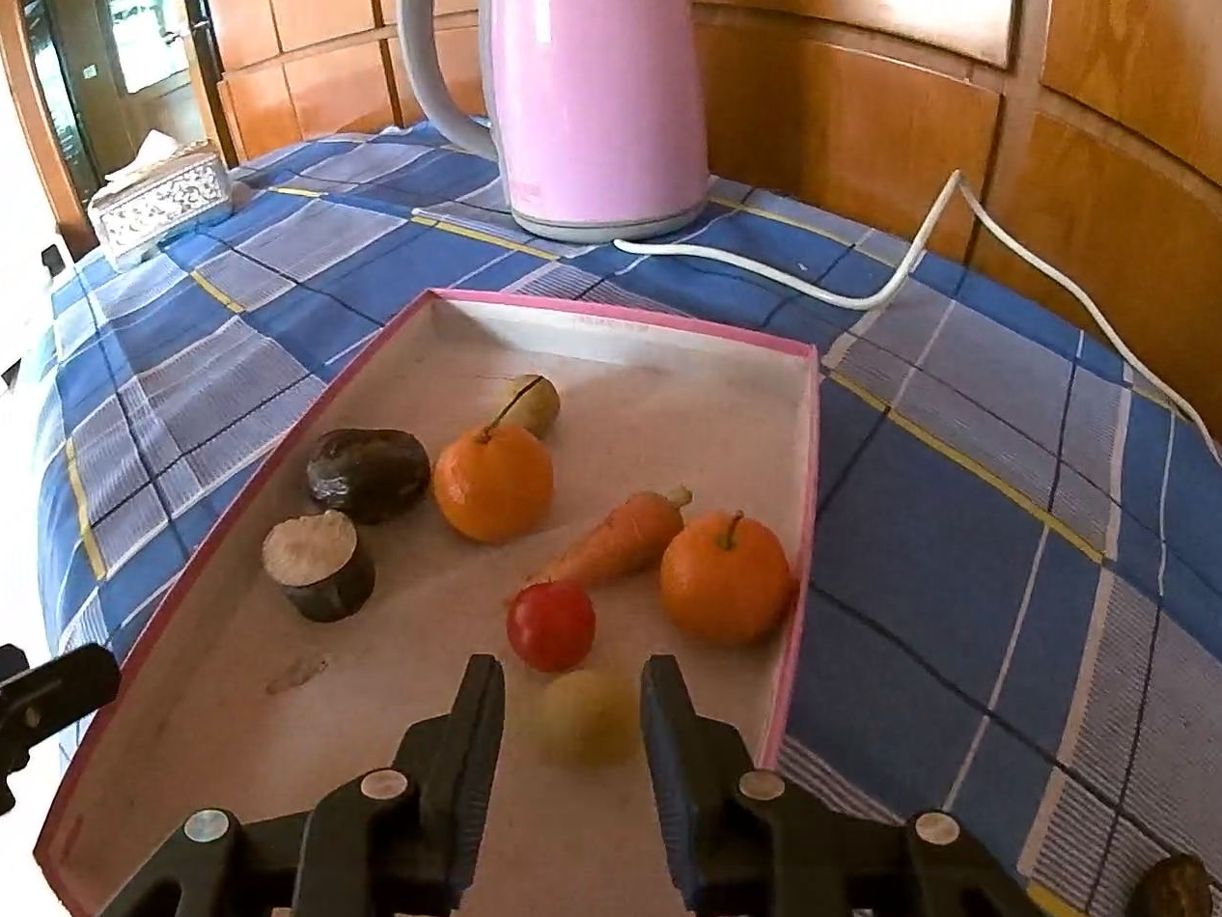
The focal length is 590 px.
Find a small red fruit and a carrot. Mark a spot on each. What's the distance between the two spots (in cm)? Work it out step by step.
Small red fruit: pixel (551, 625), depth ≈ 16.6 cm
Carrot: pixel (624, 538), depth ≈ 19.0 cm
Difference across the image ≈ 3.3 cm
Depth difference = 19.0 − 16.6 = 2.4 cm
Total distance = √(difference across the image² + depth difference²) = √(3.3² + 2.4²) = 4.1 cm
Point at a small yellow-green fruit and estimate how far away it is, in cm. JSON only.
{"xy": [585, 716], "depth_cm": 15.7}
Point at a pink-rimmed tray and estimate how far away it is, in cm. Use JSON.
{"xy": [807, 458], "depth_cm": 19.2}
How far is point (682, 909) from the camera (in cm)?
13.0
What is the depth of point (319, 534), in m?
0.188
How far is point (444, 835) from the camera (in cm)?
6.9
